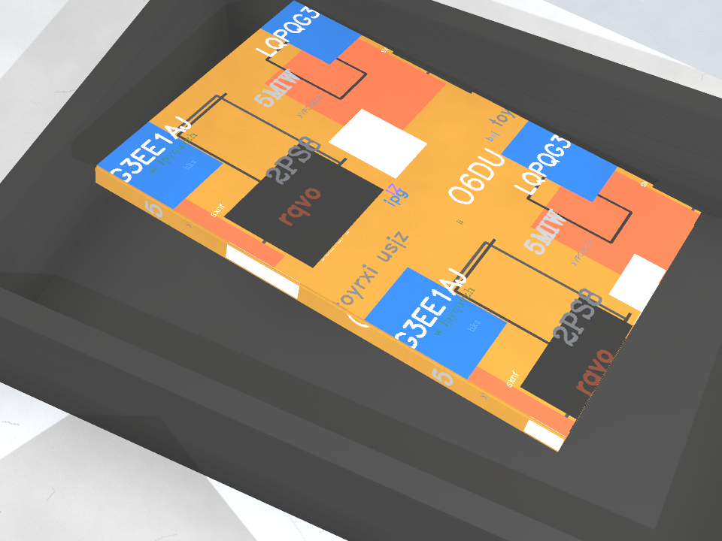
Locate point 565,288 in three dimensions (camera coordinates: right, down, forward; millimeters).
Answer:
(90, 8, 539)

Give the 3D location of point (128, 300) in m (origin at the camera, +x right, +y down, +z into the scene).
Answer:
(-0.118, 0.015, 0.616)

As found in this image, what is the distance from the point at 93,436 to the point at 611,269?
25.3cm

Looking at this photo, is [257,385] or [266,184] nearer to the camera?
[266,184]

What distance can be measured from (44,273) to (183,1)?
161 millimetres

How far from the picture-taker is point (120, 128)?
631 millimetres

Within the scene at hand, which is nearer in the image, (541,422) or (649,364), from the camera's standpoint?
(541,422)

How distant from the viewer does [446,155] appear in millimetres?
583

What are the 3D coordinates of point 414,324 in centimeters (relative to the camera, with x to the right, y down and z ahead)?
(2.3, 2.3, 51.2)

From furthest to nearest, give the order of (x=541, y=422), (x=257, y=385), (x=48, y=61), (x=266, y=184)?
(x=48, y=61), (x=257, y=385), (x=266, y=184), (x=541, y=422)

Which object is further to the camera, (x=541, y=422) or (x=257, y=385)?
(x=257, y=385)

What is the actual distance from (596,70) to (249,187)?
0.191m

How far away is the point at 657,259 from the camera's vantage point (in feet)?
1.835

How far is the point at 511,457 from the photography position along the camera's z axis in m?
0.571

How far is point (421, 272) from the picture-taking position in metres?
0.531

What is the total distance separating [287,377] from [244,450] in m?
0.077

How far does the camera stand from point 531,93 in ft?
2.104

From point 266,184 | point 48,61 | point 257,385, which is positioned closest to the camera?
point 266,184

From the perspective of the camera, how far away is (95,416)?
0.570 metres

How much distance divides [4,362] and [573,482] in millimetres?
270

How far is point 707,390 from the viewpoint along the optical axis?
1.945 ft

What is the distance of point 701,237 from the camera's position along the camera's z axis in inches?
25.37

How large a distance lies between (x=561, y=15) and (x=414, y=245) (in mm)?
263
